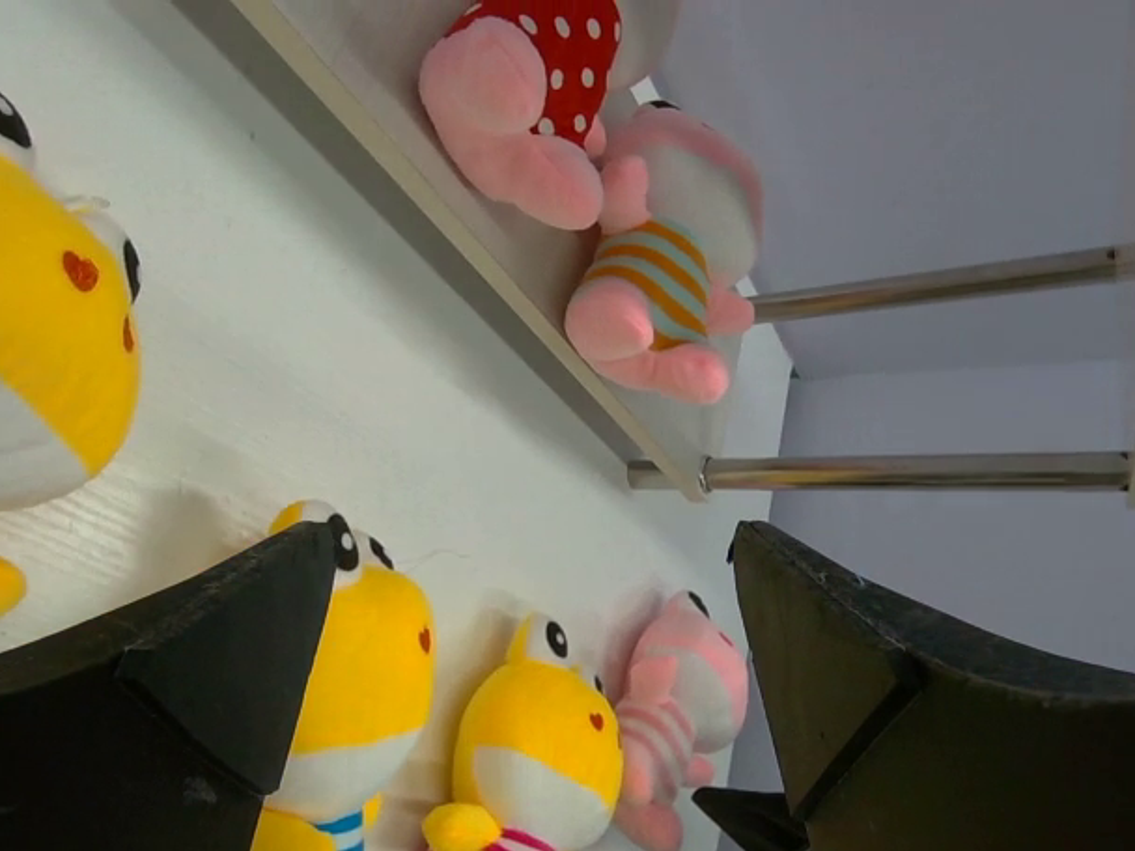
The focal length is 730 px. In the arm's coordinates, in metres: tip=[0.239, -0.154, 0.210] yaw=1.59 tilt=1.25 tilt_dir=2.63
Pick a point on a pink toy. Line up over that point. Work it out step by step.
Pink toy: at (682, 708)
Spot straight below the gripper: (77, 530)
Error right in the picture ≈ 0.386 m
Error up in the picture ≈ -0.140 m
Picture right, in the arm's axes = (cos(yaw), sin(yaw)) = (cos(1.59), sin(1.59)) = (-0.019, 1.000)
Picture up, in the arm's axes = (-sin(yaw), cos(yaw)) = (-1.000, -0.019)
Move = error right * picture right + error up * picture up = 0.386 * (-0.019, 1.000) + (-0.140) * (-1.000, -0.019) = (0.133, 0.389) m
Goal = tip + move = (0.239, -0.154) + (0.133, 0.389) = (0.372, 0.235) m
Length of the move = sqrt(0.133^2 + 0.389^2) = 0.411 m
Lined up already (within 0.02 m)? 0.411 >= 0.02, so no
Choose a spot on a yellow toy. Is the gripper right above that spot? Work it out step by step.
Yellow toy: at (53, 271)
Spot straight below the gripper: (77, 530)
Error right in the picture ≈ -0.041 m
Error up in the picture ≈ 0.070 m
Picture right, in the arm's axes = (cos(yaw), sin(yaw)) = (cos(1.59), sin(1.59)) = (-0.019, 1.000)
Picture up, in the arm's axes = (-sin(yaw), cos(yaw)) = (-1.000, -0.019)
Move = error right * picture right + error up * picture up = -0.041 * (-0.019, 1.000) + 0.070 * (-1.000, -0.019) = (-0.069, -0.042) m
Goal = tip + move = (0.239, -0.154) + (-0.069, -0.042) = (0.170, -0.196) m
Length of the move = sqrt((-0.069)^2 + (-0.042)^2) = 0.081 m
Lined up (within 0.02 m)? 0.081 >= 0.02, so no
